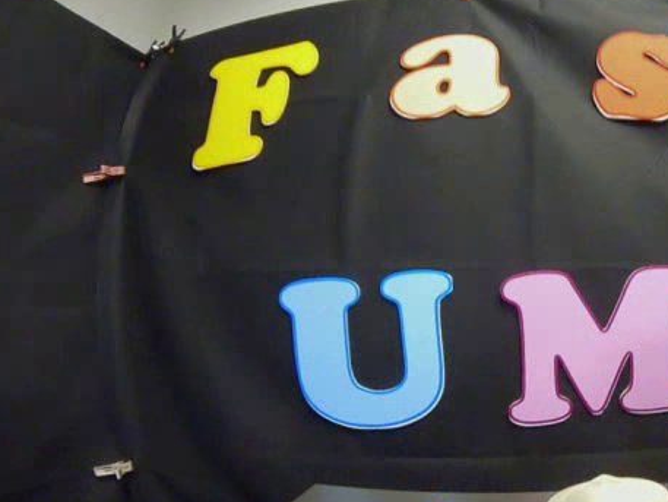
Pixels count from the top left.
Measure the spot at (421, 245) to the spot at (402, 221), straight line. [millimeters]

62 mm.

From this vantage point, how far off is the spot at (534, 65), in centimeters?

86 cm.

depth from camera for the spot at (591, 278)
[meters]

0.74 m.

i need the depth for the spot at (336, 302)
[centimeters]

89 cm.

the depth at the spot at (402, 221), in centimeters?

87 cm.

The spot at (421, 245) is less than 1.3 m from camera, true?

Yes.

